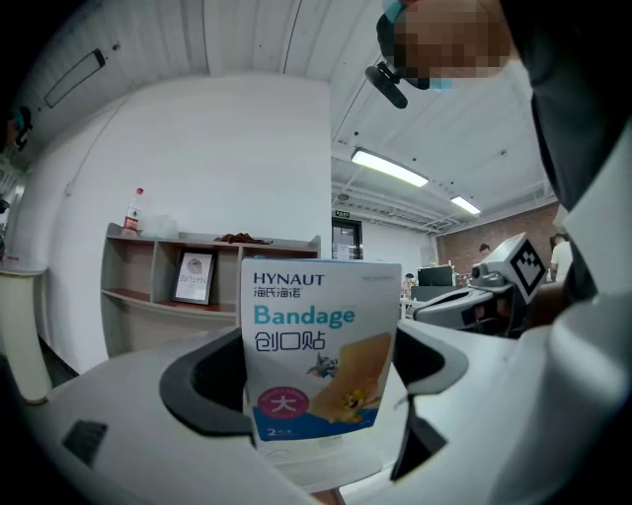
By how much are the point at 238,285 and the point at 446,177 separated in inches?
135.16

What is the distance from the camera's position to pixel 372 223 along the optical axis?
4037mm

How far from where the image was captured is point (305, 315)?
0.08m

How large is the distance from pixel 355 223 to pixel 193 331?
13.120ft

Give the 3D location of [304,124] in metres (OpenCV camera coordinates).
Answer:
(-0.092, -0.803, 0.765)

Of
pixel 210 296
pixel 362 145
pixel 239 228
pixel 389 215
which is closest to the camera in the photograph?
pixel 210 296

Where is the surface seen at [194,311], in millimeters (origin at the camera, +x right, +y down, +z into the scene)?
(-393, 185, 369)

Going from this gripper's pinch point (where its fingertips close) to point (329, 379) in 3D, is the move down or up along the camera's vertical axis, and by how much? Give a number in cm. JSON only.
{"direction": "down", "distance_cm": 3.1}

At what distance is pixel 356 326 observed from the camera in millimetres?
84

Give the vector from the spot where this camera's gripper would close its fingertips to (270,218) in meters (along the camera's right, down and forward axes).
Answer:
(-0.216, -0.198, 0.497)

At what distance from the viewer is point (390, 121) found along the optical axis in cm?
136.4

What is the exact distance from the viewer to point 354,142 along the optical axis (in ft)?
5.80

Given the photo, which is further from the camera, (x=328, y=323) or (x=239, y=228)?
(x=239, y=228)

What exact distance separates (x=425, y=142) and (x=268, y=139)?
2.13m

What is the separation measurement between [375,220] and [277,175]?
3782 millimetres

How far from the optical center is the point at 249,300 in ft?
0.26

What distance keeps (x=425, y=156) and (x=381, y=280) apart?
274.1cm

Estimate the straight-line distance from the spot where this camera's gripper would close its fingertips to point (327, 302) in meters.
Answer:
0.04

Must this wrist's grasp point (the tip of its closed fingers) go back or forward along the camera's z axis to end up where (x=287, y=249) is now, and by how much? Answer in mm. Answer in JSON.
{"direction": "forward", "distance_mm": 378}

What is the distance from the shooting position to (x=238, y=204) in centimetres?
57.7

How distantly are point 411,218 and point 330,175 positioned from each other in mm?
4089

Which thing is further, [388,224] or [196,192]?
[388,224]

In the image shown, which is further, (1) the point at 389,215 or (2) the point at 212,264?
(1) the point at 389,215

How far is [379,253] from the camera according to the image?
3931 millimetres

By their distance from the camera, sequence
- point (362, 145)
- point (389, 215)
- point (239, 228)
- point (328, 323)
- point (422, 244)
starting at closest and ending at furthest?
1. point (328, 323)
2. point (239, 228)
3. point (362, 145)
4. point (389, 215)
5. point (422, 244)

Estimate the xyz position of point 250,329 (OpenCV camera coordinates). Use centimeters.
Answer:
(-4.0, 4.6, 7.7)

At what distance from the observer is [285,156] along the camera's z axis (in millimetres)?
683
